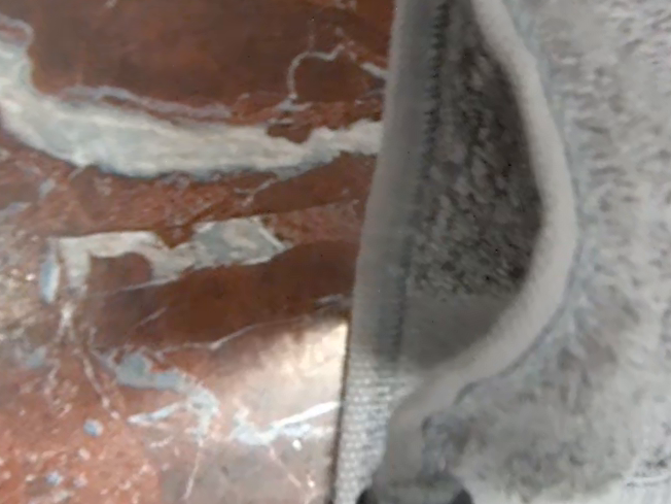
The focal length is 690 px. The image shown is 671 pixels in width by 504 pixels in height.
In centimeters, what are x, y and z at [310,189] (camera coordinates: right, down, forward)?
(-0.4, -1.0, 11.6)

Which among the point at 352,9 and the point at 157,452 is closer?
the point at 352,9

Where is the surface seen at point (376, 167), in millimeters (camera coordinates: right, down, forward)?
(7, -14, 116)

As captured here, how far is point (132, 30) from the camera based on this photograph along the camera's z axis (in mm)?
103

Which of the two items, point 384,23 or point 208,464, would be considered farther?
point 208,464

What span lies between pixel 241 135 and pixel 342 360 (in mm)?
42

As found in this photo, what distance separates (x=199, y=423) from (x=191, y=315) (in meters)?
0.02

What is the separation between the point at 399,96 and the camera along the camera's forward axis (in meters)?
0.11

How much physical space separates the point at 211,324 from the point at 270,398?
0.02m

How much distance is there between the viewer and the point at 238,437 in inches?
5.20

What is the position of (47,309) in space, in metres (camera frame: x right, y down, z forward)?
(-0.044, 0.007, 0.118)

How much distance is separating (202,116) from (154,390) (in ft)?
0.15

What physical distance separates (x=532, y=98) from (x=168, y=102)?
0.06 metres

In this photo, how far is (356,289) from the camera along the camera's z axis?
0.407 feet

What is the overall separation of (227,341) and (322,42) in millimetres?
50

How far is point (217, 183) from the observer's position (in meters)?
0.11

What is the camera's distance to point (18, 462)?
12.8 centimetres

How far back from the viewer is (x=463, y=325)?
0.13 metres

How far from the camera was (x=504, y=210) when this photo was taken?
0.392 feet

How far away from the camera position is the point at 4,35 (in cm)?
10.2

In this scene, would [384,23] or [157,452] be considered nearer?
[384,23]
